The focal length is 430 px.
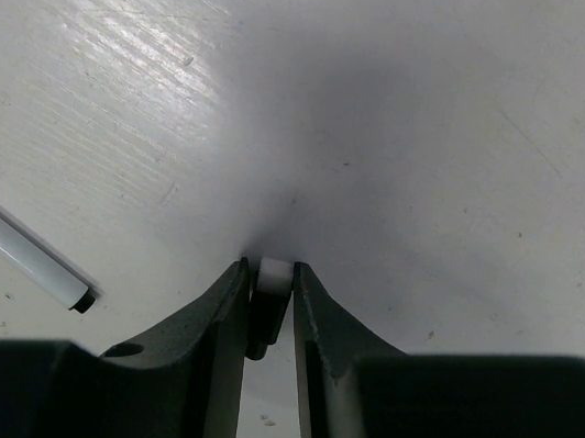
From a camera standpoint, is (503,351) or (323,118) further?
(503,351)

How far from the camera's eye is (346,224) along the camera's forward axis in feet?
0.47

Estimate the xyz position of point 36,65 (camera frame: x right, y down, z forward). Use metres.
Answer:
(-0.070, -0.042, 0.116)

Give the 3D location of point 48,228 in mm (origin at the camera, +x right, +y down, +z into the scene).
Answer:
(-82, 3, 142)

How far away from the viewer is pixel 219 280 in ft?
0.40

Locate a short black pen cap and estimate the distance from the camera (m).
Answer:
[261,321], 0.151 m

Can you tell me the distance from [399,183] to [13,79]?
11.6 centimetres

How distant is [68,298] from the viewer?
0.482ft

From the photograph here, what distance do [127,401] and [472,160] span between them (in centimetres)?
11.8

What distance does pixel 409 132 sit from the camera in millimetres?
126

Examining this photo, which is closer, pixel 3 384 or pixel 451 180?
pixel 3 384

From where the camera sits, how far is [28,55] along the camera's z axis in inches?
4.53

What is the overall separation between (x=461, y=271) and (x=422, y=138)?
0.05 meters

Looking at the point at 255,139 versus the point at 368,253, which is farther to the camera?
the point at 368,253

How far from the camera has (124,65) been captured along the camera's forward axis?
0.12 meters

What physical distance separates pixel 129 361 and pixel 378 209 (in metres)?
0.09

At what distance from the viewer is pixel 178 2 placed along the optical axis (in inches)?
4.28

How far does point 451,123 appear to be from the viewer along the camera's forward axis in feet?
0.41
